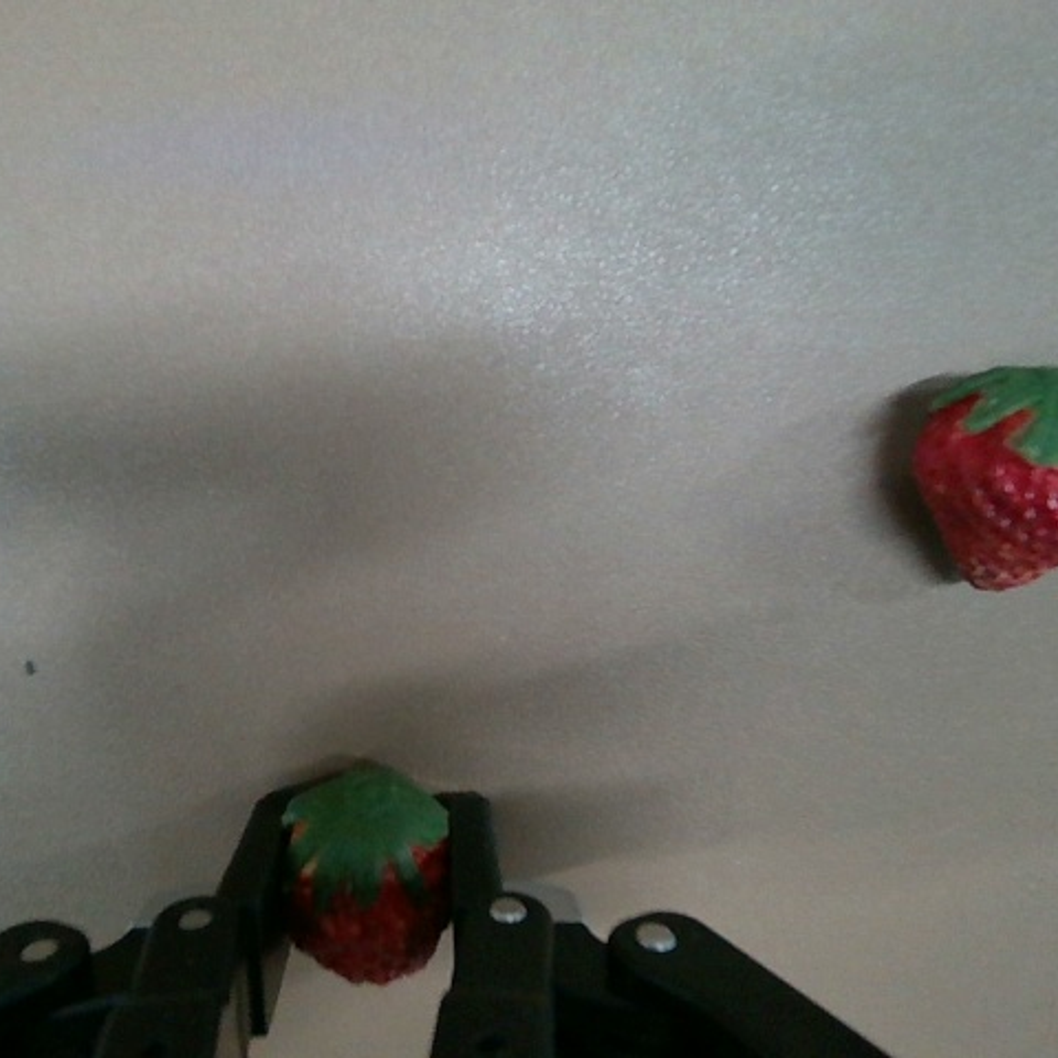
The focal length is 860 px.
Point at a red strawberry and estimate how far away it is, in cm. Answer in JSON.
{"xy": [366, 913], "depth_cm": 12.8}
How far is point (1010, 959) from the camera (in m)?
0.164
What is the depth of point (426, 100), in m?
0.131
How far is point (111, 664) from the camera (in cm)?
14.7
